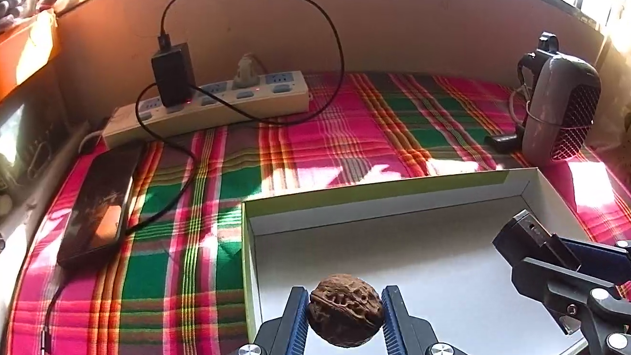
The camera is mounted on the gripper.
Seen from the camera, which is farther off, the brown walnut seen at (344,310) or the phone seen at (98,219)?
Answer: The phone.
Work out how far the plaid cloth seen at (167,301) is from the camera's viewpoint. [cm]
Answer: ~16.1cm.
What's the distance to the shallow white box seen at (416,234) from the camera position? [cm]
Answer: ~20.5cm.
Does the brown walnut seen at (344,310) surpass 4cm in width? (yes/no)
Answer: No.
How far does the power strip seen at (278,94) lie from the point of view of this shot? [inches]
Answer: ~11.5in.
